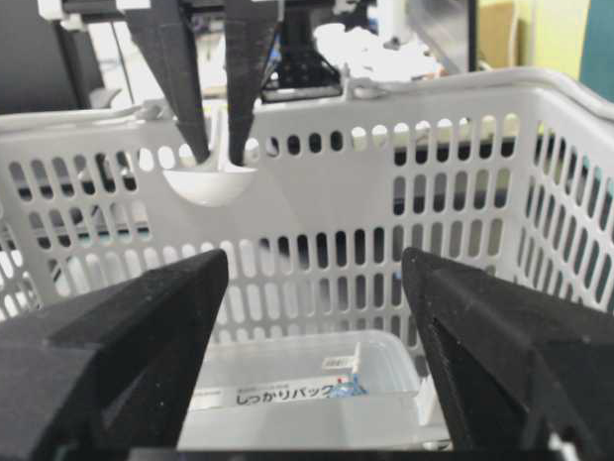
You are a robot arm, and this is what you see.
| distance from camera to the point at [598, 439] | 7.6 centimetres |
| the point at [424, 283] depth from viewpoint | 13.7 centimetres |
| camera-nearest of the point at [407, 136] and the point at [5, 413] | the point at [5, 413] |
